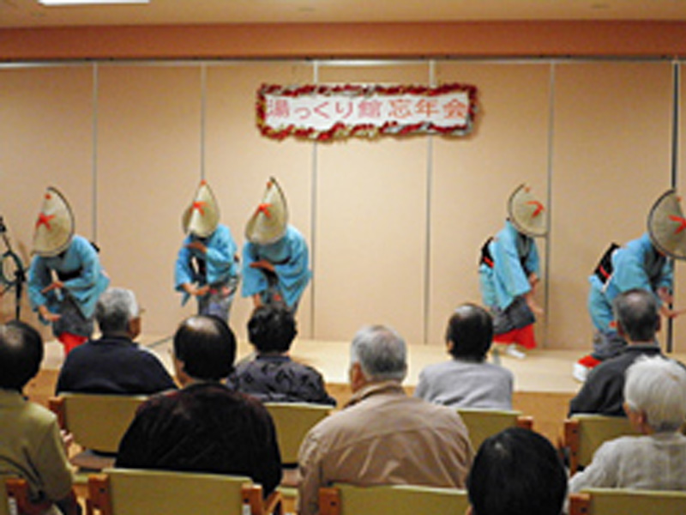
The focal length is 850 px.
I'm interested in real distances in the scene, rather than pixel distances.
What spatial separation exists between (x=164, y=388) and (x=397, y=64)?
4.28m

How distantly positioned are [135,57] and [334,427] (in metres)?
5.49

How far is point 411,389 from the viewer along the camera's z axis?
16.3 ft

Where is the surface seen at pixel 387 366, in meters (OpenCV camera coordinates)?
(0.12, 0.30, 2.35)

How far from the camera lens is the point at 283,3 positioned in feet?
19.7

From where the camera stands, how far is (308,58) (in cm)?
681

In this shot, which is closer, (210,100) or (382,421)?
(382,421)

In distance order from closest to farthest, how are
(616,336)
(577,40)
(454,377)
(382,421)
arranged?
(382,421), (454,377), (616,336), (577,40)

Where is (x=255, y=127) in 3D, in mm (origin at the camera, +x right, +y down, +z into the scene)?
(-710, -1059, 6965)

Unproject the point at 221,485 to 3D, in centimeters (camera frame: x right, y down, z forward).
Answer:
(-28, 53, 199)

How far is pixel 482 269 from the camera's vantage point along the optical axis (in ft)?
20.3

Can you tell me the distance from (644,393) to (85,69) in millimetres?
6188

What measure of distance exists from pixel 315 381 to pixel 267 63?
14.3ft

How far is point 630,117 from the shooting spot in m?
6.54

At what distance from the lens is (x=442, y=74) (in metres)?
6.71

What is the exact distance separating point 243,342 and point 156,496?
493cm

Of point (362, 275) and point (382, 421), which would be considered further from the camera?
point (362, 275)

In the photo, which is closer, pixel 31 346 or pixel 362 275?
pixel 31 346

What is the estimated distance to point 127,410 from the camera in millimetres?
2922

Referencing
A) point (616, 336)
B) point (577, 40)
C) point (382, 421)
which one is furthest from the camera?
point (577, 40)

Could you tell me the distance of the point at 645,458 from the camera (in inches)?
81.7

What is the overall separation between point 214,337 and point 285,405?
1.91ft

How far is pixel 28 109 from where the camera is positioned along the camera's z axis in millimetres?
7312
